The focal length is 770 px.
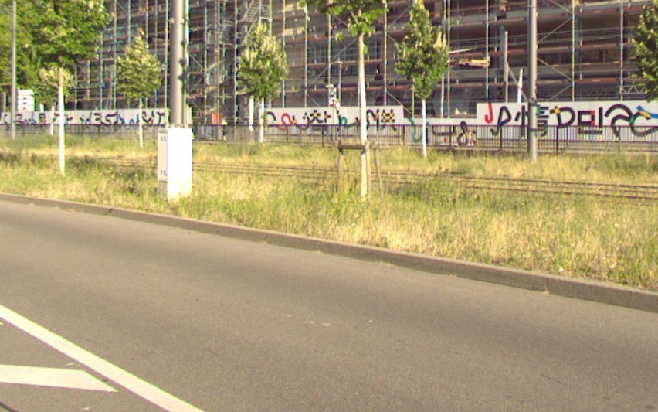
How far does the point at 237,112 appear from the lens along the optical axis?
238 feet

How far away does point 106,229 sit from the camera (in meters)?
11.0

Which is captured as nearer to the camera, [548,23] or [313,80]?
[548,23]

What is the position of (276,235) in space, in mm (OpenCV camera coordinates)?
(-596, 322, 9282)

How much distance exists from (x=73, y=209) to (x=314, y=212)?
14.8ft

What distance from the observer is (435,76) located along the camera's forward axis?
30.3 metres

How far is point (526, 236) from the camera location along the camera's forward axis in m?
8.92

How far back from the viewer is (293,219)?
34.4 ft

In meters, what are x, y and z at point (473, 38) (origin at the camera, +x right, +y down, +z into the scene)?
(10.98, -12.31, 56.85)

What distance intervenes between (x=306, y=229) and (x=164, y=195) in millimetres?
4111

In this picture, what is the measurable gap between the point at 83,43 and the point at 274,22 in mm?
44835

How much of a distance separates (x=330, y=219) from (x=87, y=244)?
9.74 feet

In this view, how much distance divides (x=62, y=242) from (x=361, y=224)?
375cm

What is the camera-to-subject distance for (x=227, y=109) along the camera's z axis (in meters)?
71.6

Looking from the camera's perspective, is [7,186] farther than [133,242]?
Yes

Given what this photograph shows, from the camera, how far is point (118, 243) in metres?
9.86

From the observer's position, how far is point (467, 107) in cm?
5229

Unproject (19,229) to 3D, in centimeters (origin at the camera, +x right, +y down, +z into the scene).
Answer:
(-435, 28, 1144)

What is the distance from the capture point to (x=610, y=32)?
2081 inches

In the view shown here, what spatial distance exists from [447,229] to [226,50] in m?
61.4

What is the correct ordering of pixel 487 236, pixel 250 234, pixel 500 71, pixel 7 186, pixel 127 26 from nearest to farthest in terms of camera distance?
pixel 487 236 → pixel 250 234 → pixel 7 186 → pixel 500 71 → pixel 127 26

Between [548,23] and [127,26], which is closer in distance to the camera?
[548,23]

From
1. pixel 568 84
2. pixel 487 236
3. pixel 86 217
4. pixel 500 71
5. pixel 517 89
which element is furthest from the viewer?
pixel 500 71
